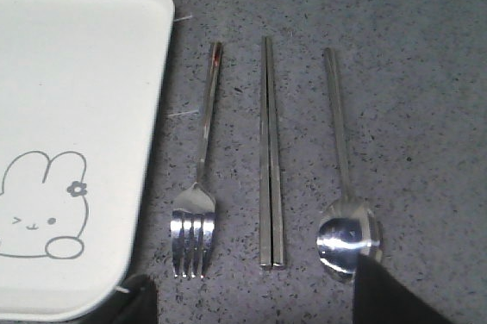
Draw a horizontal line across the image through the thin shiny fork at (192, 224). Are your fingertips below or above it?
Below
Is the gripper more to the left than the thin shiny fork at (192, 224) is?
No
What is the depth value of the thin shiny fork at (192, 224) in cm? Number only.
24.0
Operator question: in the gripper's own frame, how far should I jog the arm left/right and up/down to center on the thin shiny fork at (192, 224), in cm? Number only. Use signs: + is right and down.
[-3.6, 3.3]
